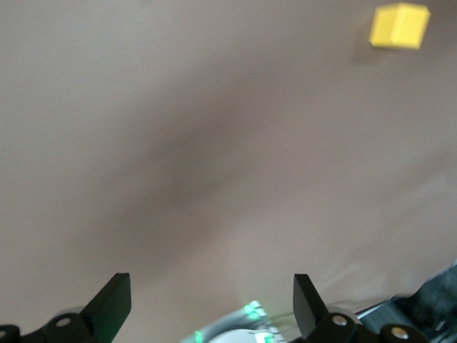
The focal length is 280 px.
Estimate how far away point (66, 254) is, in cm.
45.3
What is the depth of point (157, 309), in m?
0.56
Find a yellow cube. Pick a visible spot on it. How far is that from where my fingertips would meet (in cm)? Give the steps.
Where the fingertips would meet: pixel (213, 279), depth ≈ 16.4 cm
Yellow cube: pixel (400, 23), depth ≈ 38.5 cm
Ahead = object depth − fingertip depth = 38.5 − 16.4 = 22.1 cm
Right of the fingertips ≈ 24.9 cm
Down from the fingertips ≈ -27.4 cm
Straight-line distance = √(ahead² + right² + down²) = √(22.1² + 24.9² + (-27.4)²) = 43.1 cm
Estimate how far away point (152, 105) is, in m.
0.39
